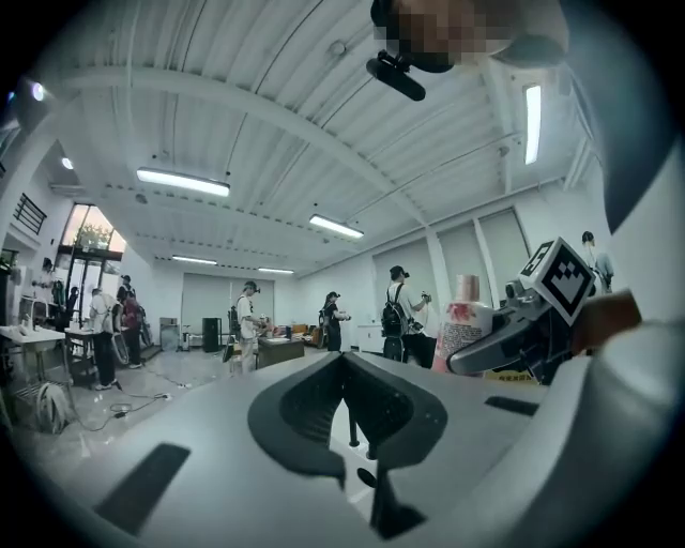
Of pixel 305,279 and pixel 430,185, the lower depth value goes to pixel 430,185.
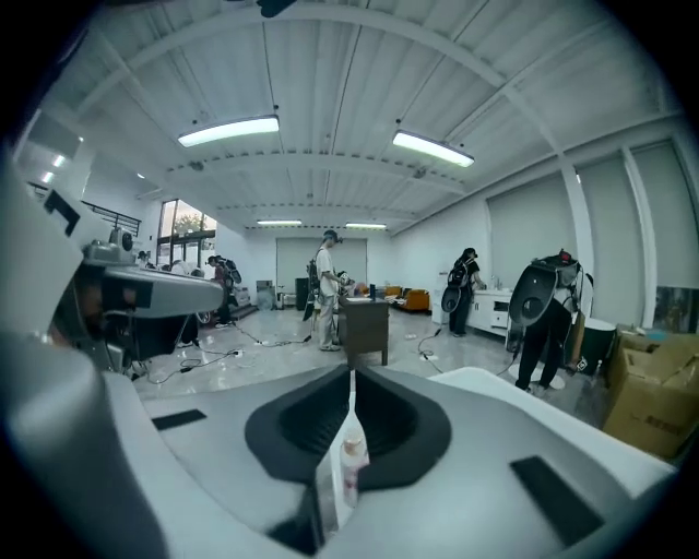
Of pixel 453,355 and pixel 306,239, the lower depth value goes to pixel 453,355.
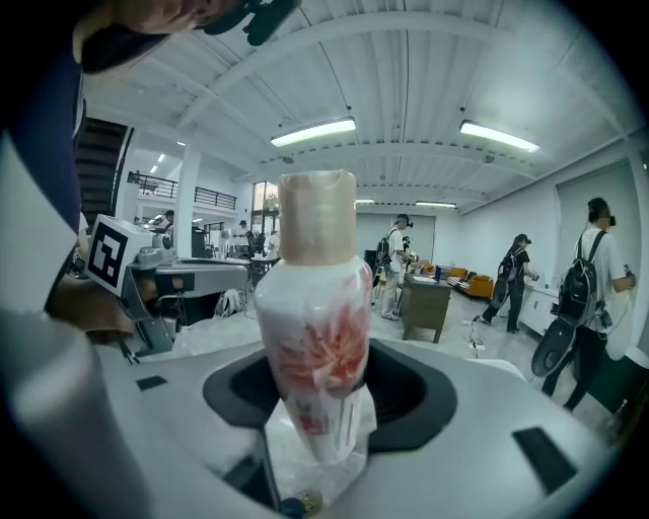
Of pixel 404,147 and pixel 272,165, the lower depth value goes to pixel 404,147.
